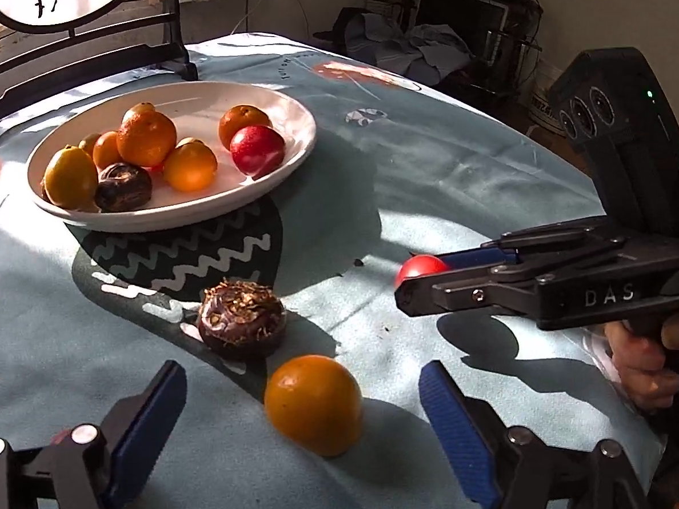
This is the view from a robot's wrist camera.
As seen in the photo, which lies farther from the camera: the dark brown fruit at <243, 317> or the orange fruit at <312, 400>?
The dark brown fruit
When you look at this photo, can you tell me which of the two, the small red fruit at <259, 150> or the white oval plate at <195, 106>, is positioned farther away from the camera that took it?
The white oval plate
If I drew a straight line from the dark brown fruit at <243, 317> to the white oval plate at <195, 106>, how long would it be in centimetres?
29.8 cm
